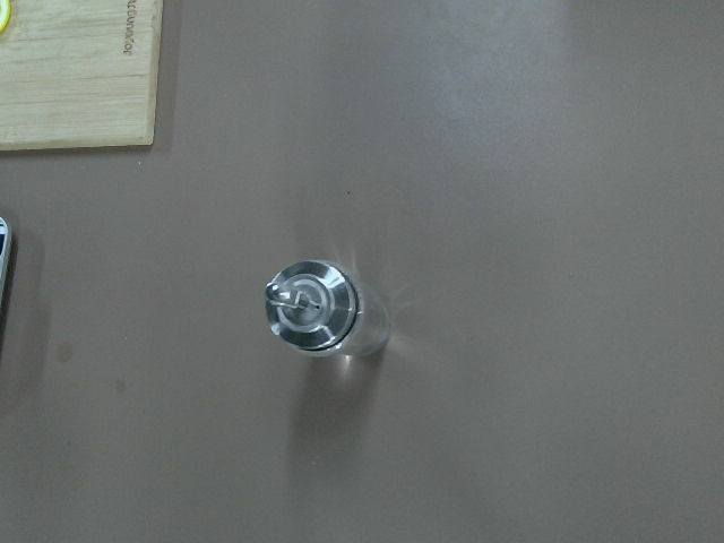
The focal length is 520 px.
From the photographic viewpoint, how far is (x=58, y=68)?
1.690ft

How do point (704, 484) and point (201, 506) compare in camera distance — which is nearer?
point (704, 484)

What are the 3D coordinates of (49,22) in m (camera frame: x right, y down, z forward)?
(-0.316, -0.249, 0.523)

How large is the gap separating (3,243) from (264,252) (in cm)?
25.1

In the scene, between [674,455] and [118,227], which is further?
[118,227]

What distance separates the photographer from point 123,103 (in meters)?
0.500

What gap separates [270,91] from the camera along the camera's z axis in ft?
1.629

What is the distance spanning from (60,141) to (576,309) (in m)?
0.503

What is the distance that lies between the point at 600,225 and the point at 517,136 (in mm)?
104

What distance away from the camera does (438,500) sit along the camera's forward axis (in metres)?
0.429

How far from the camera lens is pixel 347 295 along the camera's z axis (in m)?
0.296

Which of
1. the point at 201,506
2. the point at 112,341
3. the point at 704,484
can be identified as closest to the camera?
the point at 704,484

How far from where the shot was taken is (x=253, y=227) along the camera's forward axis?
48.3 centimetres

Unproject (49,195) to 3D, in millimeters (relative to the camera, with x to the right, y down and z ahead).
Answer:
(-311, -74, 518)

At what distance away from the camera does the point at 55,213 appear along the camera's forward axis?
51.4cm

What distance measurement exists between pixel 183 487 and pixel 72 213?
0.282m

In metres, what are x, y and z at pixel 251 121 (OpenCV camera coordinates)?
(-0.106, -0.141, 0.496)

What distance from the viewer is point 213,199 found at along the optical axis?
492 millimetres

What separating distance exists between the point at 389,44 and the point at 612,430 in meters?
0.385

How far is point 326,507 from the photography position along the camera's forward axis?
0.441 meters

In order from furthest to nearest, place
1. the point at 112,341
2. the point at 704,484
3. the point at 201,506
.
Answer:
the point at 112,341 → the point at 201,506 → the point at 704,484

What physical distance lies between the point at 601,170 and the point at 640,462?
0.782 ft
